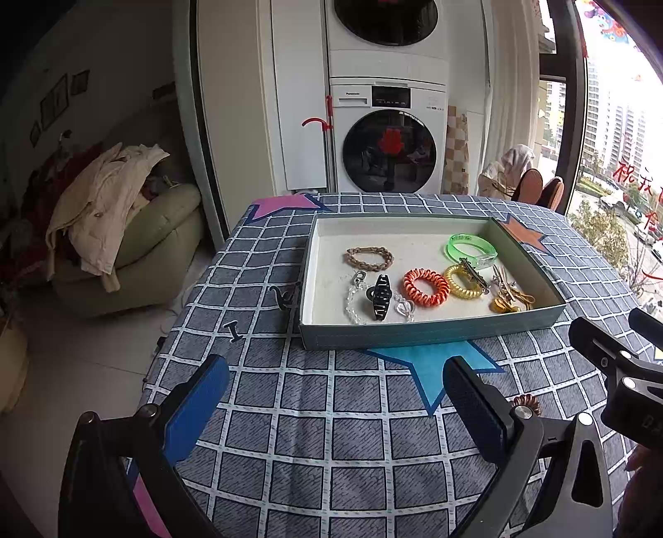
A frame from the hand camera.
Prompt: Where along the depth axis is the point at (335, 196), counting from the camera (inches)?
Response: I'd estimate 20 inches.

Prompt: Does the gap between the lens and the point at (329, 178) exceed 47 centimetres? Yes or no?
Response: Yes

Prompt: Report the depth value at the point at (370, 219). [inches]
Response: Roughly 14 inches.

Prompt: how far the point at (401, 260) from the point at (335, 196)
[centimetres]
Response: Around 25 centimetres.

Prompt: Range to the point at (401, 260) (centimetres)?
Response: Close to 32 centimetres.

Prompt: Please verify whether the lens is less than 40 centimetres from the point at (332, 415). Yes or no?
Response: Yes

